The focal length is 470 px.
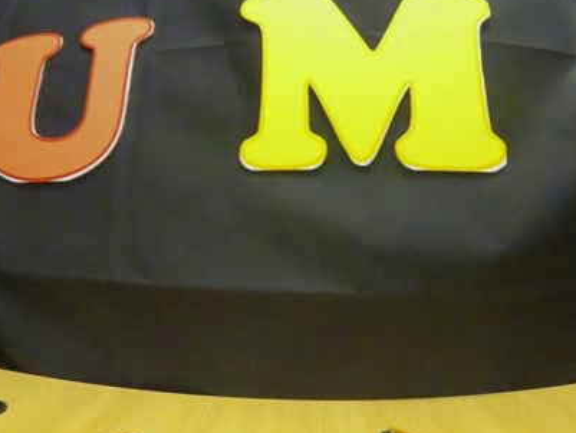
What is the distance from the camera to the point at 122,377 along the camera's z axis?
58.5cm

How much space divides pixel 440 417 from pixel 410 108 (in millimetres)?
462

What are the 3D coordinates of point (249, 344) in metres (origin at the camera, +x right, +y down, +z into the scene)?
(-0.051, 0.192, 0.586)

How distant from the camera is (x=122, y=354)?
0.58 m

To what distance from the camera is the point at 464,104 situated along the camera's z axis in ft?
1.92

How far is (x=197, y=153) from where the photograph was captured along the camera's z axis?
59.8 cm

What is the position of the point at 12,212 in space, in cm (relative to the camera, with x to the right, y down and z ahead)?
(-40.5, -1.5, 59.1)

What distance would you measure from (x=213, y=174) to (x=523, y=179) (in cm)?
42.6

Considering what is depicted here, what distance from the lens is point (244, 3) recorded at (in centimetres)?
59.8

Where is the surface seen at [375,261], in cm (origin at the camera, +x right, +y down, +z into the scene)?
(11.4, 6.4, 58.5)

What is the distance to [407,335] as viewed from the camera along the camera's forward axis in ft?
1.93

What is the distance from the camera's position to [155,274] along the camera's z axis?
588 millimetres

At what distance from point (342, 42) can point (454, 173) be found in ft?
0.83

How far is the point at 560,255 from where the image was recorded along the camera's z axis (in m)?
0.57

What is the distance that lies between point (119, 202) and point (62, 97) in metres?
0.21

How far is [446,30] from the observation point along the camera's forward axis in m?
0.58

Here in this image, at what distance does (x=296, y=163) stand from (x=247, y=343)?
27.6 cm

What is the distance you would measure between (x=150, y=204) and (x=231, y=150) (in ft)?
0.45
